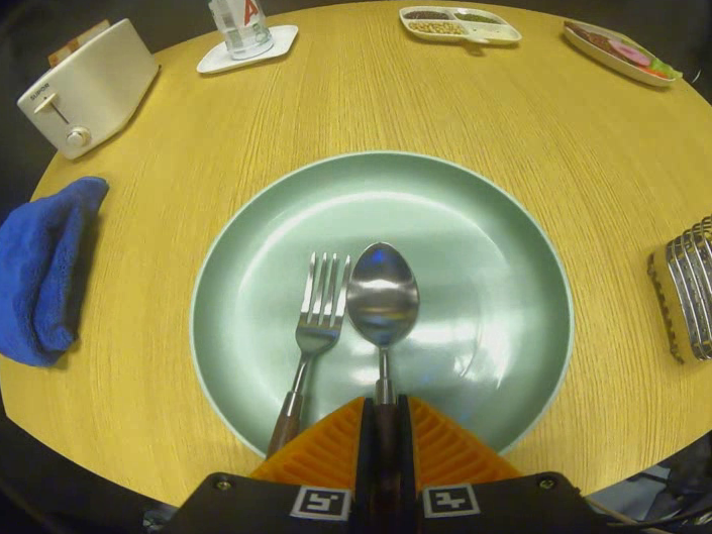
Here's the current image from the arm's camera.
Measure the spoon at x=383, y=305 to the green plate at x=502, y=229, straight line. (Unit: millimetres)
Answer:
Close to 83 millimetres.
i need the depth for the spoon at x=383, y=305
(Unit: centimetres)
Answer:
Approximately 15.9 centimetres.
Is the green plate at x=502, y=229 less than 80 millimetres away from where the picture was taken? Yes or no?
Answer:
No
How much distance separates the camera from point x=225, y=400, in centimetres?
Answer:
Depth: 14.4 centimetres.
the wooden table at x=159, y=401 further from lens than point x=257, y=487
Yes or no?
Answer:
Yes
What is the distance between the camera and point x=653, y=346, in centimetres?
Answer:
Depth: 13.7 centimetres.
